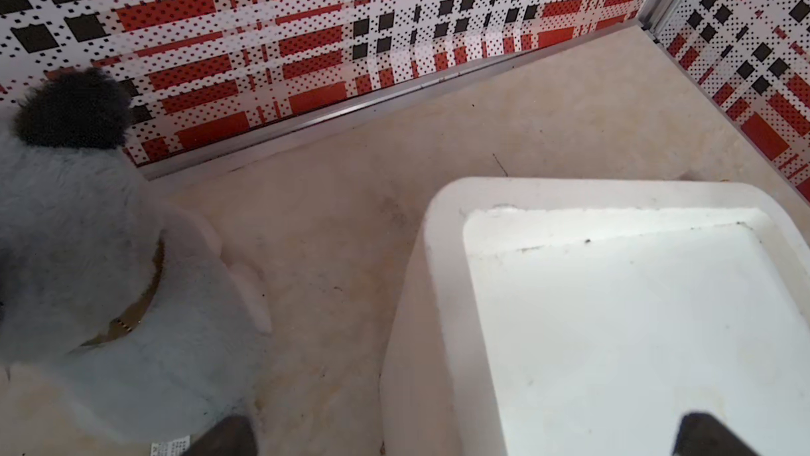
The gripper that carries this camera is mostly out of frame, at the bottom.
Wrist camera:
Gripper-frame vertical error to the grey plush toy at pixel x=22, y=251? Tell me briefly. Move 2.2 centimeters down.
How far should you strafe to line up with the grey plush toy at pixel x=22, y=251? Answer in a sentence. The arm's lateral step to align the jaws with the grey plush toy is 18.9 centimeters to the left.
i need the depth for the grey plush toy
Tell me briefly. The depth of the grey plush toy is 19.0 centimeters.
